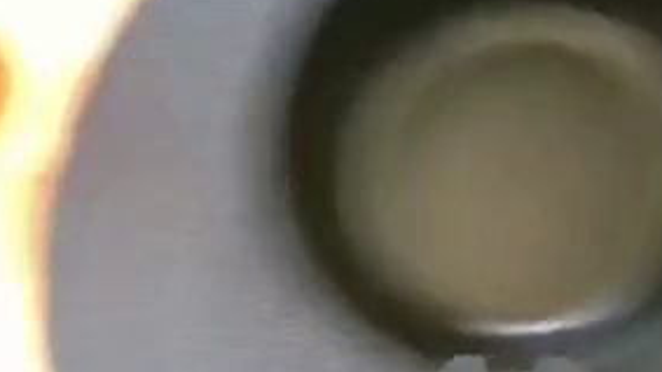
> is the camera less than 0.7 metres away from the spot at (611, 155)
yes
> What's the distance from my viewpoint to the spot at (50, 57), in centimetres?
39.1
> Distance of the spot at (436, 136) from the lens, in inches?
11.6
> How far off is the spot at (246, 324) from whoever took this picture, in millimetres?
307
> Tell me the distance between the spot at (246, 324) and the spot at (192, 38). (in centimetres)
13.3
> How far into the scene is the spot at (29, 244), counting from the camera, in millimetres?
366
